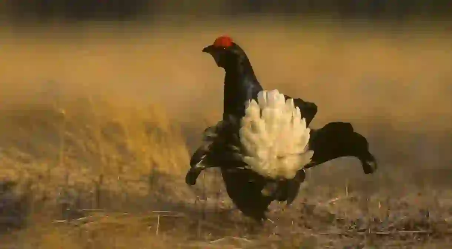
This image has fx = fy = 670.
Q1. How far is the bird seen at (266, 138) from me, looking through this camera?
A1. Maybe 139.1 centimetres.

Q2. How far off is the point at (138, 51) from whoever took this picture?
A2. About 146.7 centimetres.

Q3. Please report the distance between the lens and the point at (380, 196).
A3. Depth: 142.1 centimetres.

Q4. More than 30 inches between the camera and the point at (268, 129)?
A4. yes

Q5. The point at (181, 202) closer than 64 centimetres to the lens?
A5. no

